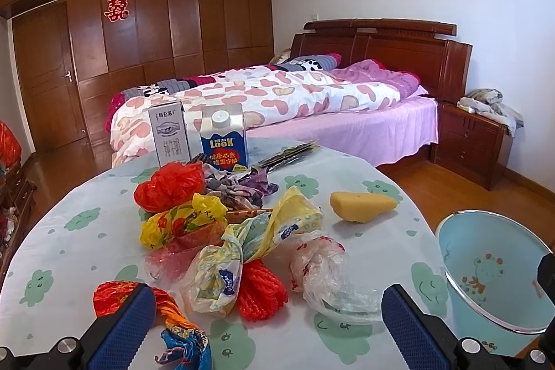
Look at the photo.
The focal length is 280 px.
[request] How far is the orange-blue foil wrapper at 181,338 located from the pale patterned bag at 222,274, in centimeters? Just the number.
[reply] 6.2
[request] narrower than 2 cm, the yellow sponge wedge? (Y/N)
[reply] N
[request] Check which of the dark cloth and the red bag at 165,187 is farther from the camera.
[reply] dark cloth
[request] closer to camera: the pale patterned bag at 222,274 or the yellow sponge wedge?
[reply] pale patterned bag
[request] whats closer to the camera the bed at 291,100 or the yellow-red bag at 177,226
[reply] yellow-red bag
